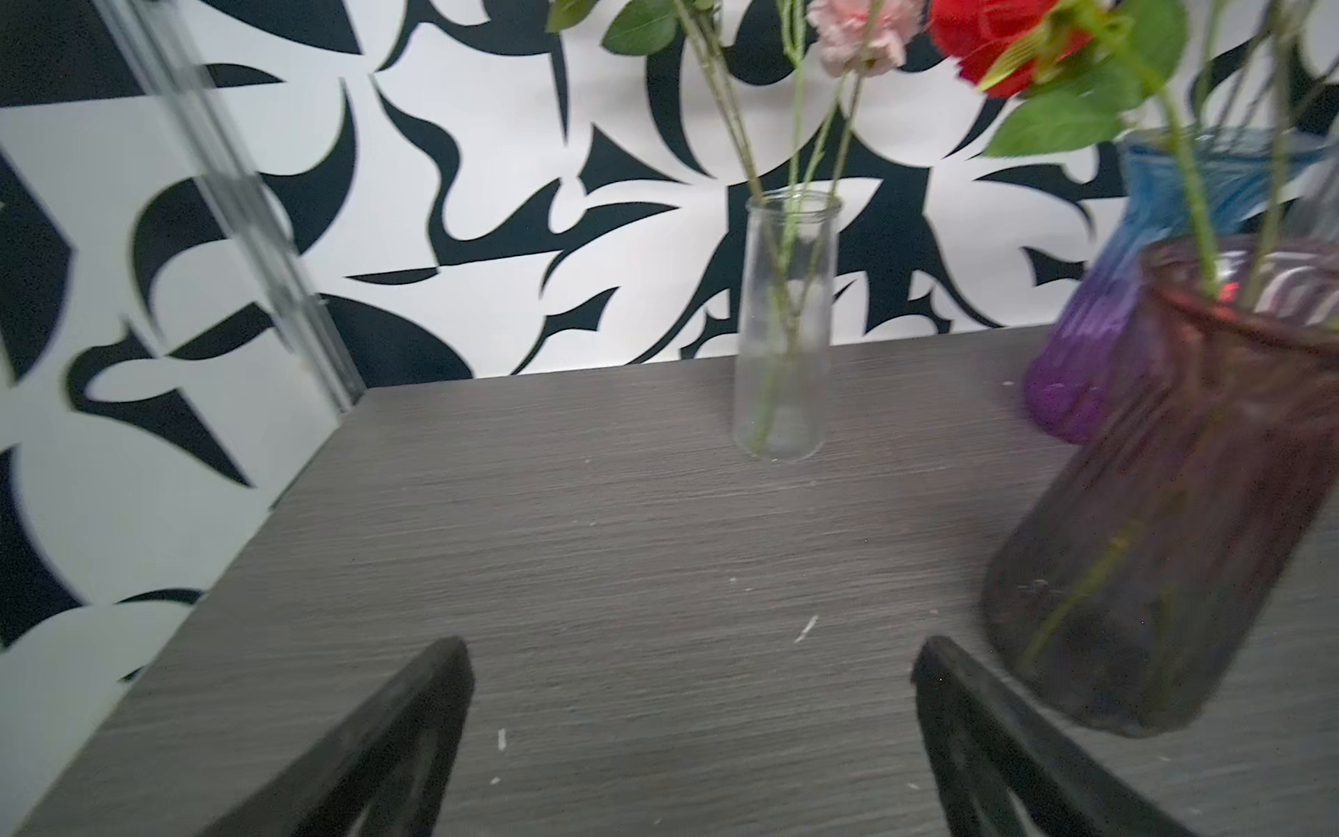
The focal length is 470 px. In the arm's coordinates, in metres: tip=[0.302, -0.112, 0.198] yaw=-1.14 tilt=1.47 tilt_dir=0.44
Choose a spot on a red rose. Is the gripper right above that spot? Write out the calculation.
Red rose: at (983, 42)
Going straight down, the gripper lands: below the picture
Error right in the picture ~ 0.170 m
Error up in the picture ~ 0.254 m
Picture right, in the arm's axes = (cos(yaw), sin(yaw)) = (cos(-1.14), sin(-1.14)) = (0.418, -0.909)
Picture up, in the arm's axes = (-sin(yaw), cos(yaw)) = (0.909, 0.418)
Move = error right * picture right + error up * picture up = 0.170 * (0.418, -0.909) + 0.254 * (0.909, 0.418) = (0.302, -0.048) m
Goal = tip + move = (0.302, -0.112) + (0.302, -0.048) = (0.604, -0.160) m
Distance to move = sqrt(0.302**2 + (-0.048)**2) = 0.306 m
Lined up (within 0.02 m)? 0.306 >= 0.02, so no
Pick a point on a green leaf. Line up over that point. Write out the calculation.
Green leaf: at (1057, 120)
Going straight down, the gripper lands: below the picture
Error right in the picture ~ 0.183 m
Error up in the picture ~ 0.200 m
Picture right, in the arm's axes = (cos(yaw), sin(yaw)) = (cos(-1.14), sin(-1.14)) = (0.418, -0.909)
Picture up, in the arm's axes = (-sin(yaw), cos(yaw)) = (0.909, 0.418)
Move = error right * picture right + error up * picture up = 0.183 * (0.418, -0.909) + 0.200 * (0.909, 0.418) = (0.258, -0.083) m
Goal = tip + move = (0.302, -0.112) + (0.258, -0.083) = (0.560, -0.195) m
Distance to move = sqrt(0.258**2 + (-0.083)**2) = 0.271 m
Lined up before moving (within 0.02 m)? 0.271 >= 0.02, so no
